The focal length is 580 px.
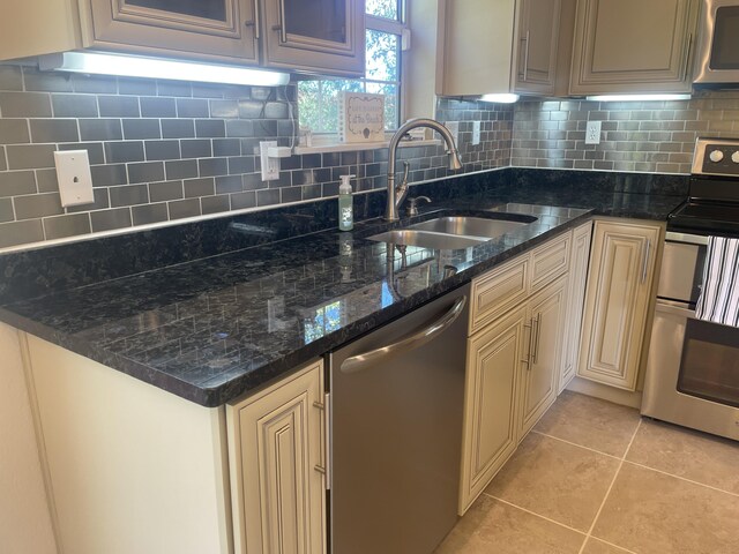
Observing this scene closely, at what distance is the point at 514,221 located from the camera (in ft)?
7.84

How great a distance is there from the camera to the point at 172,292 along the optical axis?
4.30 feet

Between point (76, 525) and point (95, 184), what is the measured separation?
77cm

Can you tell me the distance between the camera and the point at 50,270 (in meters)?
1.26

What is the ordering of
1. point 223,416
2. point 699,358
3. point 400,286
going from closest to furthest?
1. point 223,416
2. point 400,286
3. point 699,358

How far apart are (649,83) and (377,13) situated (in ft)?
4.11

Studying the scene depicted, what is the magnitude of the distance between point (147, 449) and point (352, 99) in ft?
4.66

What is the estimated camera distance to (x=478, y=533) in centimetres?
187

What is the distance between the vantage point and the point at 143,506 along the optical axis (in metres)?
1.09

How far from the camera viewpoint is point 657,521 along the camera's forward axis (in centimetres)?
193

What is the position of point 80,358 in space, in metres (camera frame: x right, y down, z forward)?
(-0.55, 0.15, 1.09)

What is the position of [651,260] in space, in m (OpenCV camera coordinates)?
(1.18, -0.07, 2.41)

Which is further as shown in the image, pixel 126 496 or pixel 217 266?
pixel 217 266

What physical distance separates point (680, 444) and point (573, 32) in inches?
74.5

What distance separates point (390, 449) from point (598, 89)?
2.12m

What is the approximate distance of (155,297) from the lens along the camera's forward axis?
1.28 m

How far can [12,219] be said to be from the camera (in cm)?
120

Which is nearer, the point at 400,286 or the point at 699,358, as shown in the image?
the point at 400,286

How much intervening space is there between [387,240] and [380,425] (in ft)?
2.94

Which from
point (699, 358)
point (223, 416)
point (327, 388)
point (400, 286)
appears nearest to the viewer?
point (223, 416)

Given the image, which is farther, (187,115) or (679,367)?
(679,367)

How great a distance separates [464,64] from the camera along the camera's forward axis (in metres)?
2.51

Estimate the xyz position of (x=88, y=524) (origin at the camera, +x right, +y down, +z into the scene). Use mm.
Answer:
(-609, 536, 1247)
